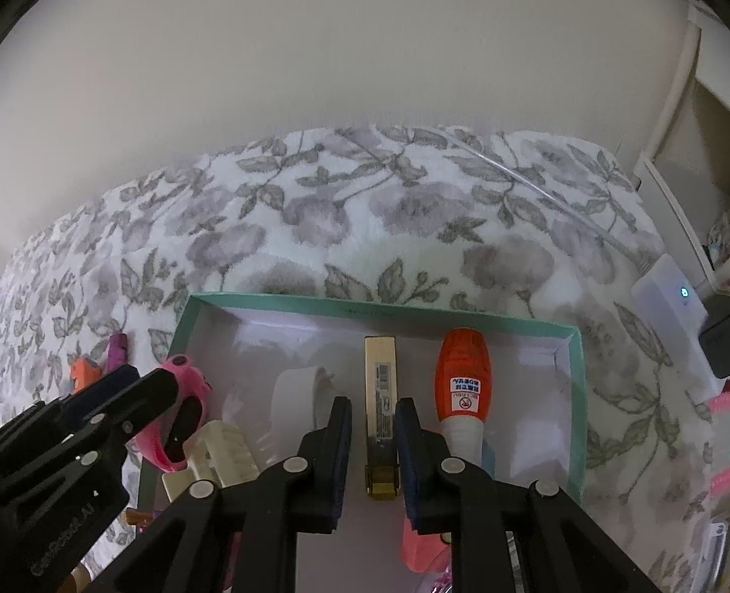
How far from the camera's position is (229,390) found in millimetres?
171

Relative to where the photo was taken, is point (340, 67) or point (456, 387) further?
point (340, 67)

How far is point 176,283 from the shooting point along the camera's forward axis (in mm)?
222

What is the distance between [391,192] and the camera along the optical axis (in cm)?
23.8

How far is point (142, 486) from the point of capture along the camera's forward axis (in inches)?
4.68

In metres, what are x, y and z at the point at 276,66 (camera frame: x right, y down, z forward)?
(-0.092, -0.244, 0.250)

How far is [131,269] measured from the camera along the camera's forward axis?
0.236 m

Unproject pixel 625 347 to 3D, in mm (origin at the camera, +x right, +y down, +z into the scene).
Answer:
(179, 30, 155)

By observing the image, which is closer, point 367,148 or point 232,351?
point 232,351

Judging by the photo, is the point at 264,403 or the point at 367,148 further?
the point at 367,148

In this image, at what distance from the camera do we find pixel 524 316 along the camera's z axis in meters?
0.177

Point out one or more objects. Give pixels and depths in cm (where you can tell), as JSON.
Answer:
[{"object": "gold tube", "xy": [380, 413], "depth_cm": 13.6}, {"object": "pink band", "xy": [183, 413]}, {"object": "box", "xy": [379, 309], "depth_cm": 16.0}]

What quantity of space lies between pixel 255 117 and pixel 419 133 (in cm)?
18.4

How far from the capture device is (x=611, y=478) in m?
0.117

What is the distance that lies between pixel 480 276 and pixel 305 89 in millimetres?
264

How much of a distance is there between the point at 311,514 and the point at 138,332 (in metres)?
0.227

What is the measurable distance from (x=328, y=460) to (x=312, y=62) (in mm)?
337

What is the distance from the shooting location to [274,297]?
0.553 ft
